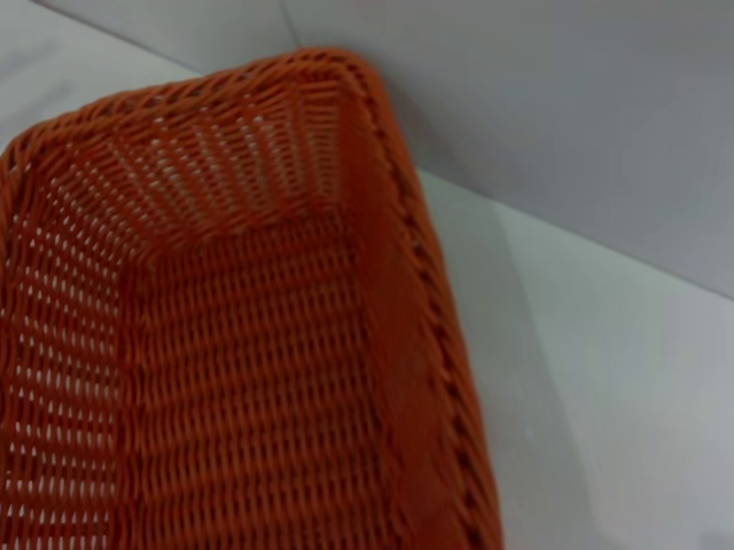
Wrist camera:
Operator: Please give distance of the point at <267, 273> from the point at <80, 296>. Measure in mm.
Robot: Estimated: 103 mm.
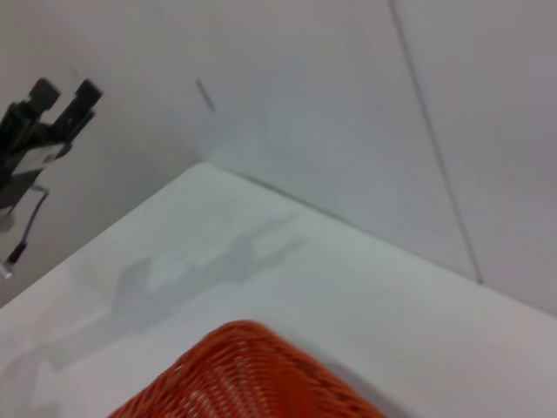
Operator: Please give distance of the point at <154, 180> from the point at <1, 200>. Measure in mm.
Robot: Estimated: 742 mm.
